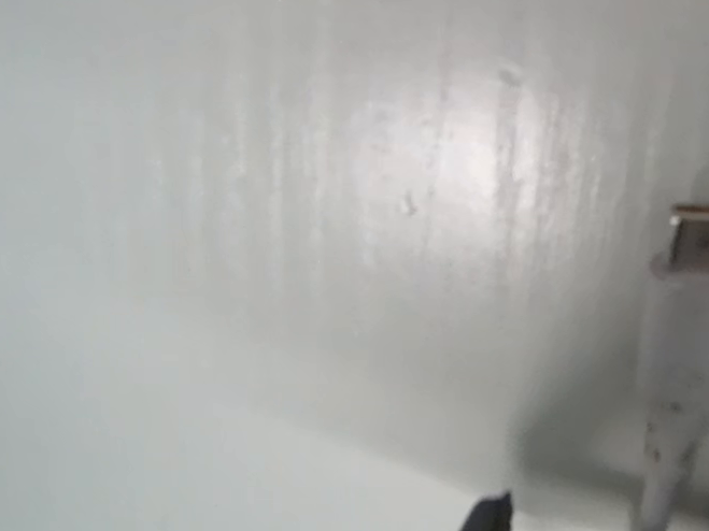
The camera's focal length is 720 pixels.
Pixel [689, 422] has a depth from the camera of 0.088 meters.
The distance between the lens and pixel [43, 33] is 0.103 meters.
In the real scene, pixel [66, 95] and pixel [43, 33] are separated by 0.007 meters, point to point.
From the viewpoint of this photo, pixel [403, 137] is 0.087 meters away.
